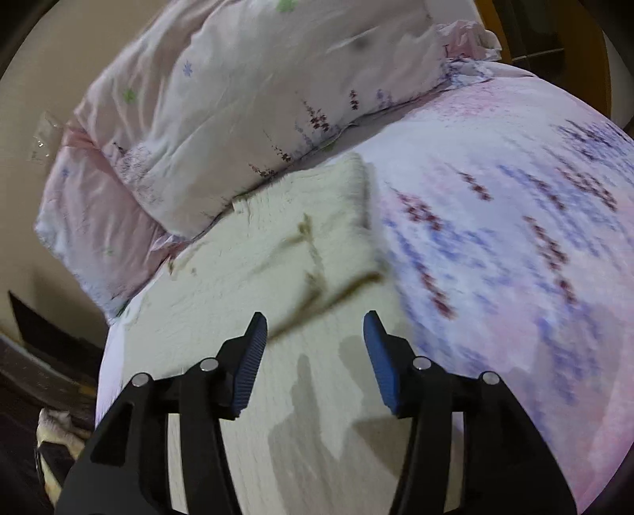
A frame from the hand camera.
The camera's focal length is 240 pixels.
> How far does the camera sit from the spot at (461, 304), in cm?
12.8 centimetres.
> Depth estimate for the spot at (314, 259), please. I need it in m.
0.187 metres.
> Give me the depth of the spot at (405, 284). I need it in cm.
15.7 centimetres.
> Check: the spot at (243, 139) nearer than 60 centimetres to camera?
Yes.
